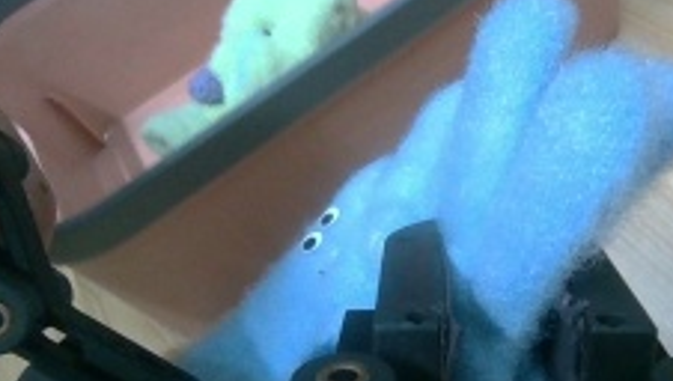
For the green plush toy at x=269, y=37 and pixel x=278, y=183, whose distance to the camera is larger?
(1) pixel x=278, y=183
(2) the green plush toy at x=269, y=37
(2) the green plush toy at x=269, y=37
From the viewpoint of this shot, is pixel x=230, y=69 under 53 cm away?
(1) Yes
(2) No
(1) Yes
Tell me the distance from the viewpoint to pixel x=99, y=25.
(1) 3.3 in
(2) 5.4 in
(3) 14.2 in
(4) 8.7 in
(3) 14.2 in
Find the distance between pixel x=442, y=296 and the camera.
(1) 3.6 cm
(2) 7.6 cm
(2) 7.6 cm
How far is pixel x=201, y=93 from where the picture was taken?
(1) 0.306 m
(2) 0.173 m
(1) 0.306 m
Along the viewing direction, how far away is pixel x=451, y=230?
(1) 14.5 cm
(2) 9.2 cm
(2) 9.2 cm
